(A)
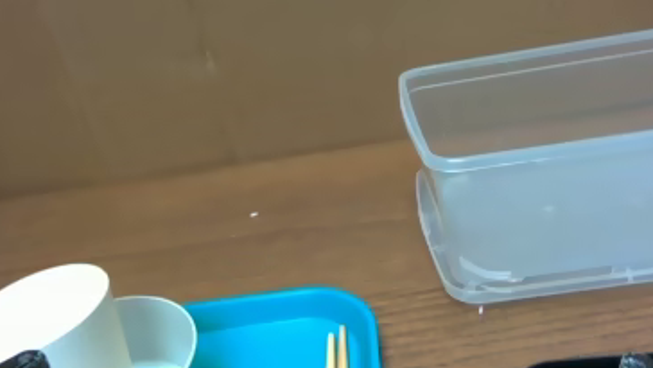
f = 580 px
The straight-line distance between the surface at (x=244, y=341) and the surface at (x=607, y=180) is 24.6 centimeters.
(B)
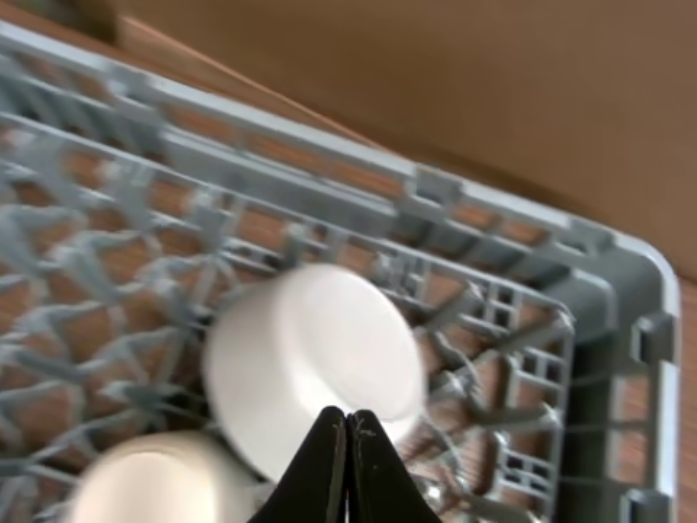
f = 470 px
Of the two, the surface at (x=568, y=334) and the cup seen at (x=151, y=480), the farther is the surface at (x=568, y=334).
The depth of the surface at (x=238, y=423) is 19.4 centimeters.
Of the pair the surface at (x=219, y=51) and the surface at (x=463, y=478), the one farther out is the surface at (x=219, y=51).
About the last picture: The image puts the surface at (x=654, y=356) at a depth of 25.3 centimeters.
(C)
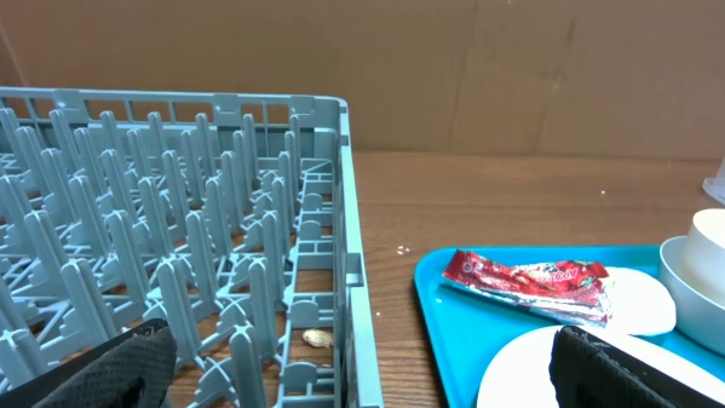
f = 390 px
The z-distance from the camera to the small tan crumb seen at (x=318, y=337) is 28.9 centimeters.
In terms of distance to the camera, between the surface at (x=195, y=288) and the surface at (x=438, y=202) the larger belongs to the surface at (x=438, y=202).
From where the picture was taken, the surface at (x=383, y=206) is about 47.3 centimeters away.
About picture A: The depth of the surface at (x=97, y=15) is 57.9 centimeters.
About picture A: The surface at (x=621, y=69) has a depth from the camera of 47.3 centimeters.
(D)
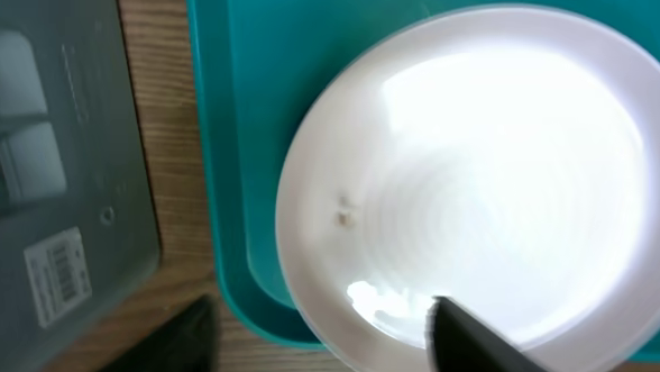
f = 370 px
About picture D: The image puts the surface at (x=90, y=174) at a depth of 15.8 centimeters.
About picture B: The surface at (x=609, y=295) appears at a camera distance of 30.1 centimeters.
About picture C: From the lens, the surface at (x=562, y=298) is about 30.5 centimeters away.
